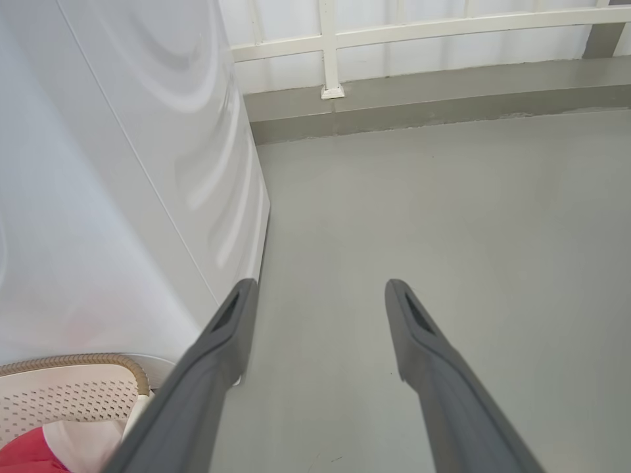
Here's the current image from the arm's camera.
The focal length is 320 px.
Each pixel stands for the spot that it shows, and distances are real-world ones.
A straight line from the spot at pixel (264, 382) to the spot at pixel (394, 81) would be 96.8 cm long.
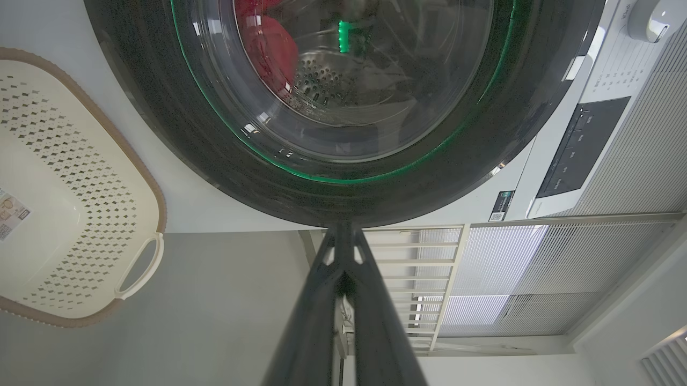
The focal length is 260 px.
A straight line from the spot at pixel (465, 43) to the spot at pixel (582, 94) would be 16.1 cm long.
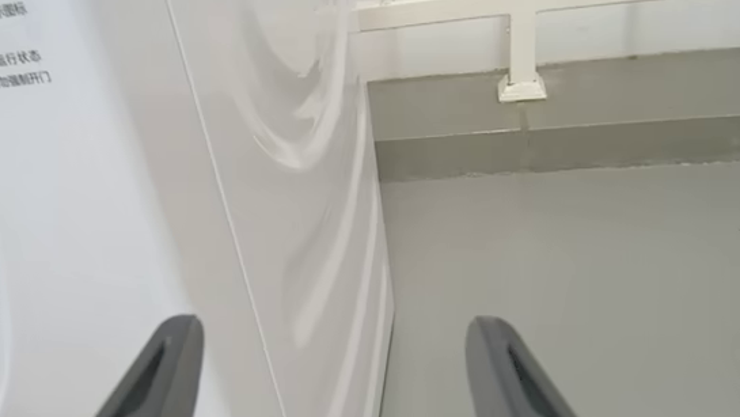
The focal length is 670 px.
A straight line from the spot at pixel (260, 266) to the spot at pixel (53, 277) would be 9.9 cm long.
